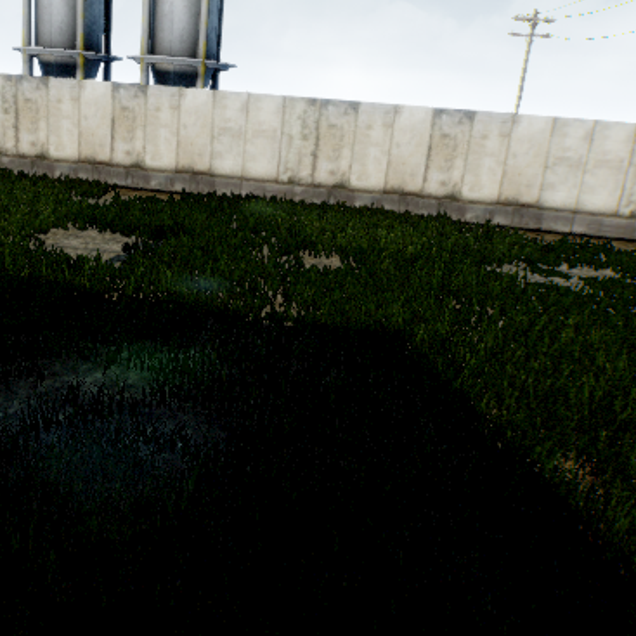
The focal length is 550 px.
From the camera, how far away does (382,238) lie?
14.7 metres

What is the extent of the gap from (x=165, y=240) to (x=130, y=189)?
8914 mm

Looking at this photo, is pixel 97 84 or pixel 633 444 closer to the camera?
pixel 633 444

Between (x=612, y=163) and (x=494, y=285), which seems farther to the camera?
(x=612, y=163)

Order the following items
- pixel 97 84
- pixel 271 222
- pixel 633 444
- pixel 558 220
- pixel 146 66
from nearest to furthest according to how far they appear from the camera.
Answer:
pixel 633 444 → pixel 271 222 → pixel 97 84 → pixel 558 220 → pixel 146 66

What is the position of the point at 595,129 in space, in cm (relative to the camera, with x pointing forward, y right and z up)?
(1824, 865, 602)

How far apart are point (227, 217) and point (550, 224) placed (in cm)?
1116

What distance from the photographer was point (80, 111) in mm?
18113

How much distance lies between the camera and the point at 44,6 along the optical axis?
22262mm

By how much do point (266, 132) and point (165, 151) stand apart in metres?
3.67

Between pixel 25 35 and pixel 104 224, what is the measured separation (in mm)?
16103

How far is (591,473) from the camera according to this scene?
6.49m

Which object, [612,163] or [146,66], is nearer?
[612,163]

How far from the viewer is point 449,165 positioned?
736 inches

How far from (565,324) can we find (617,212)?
1108 centimetres

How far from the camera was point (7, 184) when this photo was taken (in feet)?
52.8

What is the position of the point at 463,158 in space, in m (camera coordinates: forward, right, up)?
(18.61, 4.75, 5.30)

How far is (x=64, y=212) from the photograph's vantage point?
13.4 m

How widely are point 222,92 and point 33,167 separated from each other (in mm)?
7672

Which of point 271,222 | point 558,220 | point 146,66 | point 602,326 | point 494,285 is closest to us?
point 602,326

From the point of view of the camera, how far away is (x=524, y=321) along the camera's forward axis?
940 cm

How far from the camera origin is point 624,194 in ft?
62.3

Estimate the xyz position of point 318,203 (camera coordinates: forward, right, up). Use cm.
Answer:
(1877, -1, 392)
